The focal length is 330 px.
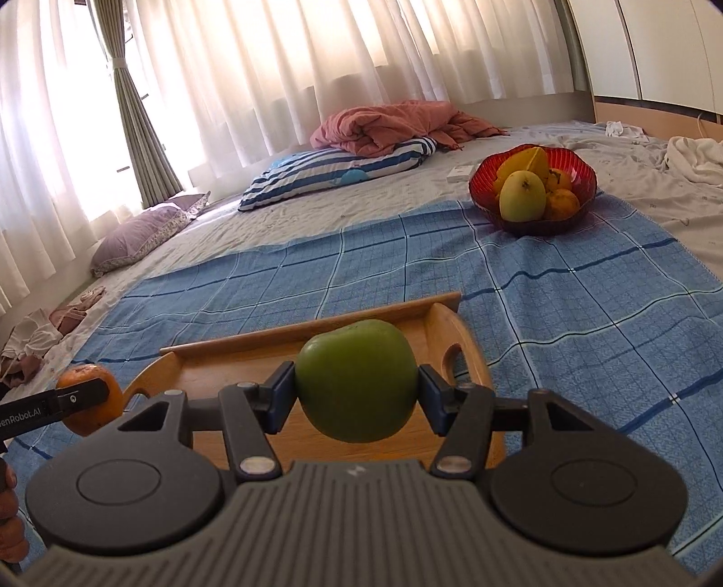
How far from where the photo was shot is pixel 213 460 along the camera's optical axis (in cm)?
21.7

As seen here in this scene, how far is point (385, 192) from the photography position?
0.83m

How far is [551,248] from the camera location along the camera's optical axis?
0.37 meters

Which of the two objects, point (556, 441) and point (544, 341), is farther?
point (544, 341)

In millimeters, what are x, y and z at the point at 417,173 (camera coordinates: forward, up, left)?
(904, 323, -171)

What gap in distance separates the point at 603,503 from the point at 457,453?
3.2 cm

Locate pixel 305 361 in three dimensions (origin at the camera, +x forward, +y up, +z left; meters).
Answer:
(0.122, -0.027, 0.019)

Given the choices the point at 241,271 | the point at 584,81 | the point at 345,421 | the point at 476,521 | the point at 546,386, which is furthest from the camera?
the point at 584,81

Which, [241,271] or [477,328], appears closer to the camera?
[477,328]

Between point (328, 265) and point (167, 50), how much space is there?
164.2 cm

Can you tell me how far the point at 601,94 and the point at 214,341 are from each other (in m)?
1.63

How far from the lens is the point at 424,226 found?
0.53 m

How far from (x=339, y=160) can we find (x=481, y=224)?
2.246 ft

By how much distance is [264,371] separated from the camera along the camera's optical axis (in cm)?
32.1

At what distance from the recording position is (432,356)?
27.6cm

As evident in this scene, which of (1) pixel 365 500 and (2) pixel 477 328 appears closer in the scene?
(1) pixel 365 500

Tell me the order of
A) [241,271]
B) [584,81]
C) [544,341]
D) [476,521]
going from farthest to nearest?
[584,81], [241,271], [544,341], [476,521]

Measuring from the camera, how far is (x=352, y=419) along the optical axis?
11.5 cm

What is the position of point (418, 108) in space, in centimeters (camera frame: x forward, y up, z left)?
(110.5, 66.0, -22.6)

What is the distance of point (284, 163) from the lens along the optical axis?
119.6cm

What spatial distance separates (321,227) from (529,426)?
0.68 meters

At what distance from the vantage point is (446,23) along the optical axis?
3.750 ft

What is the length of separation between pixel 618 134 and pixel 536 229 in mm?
878
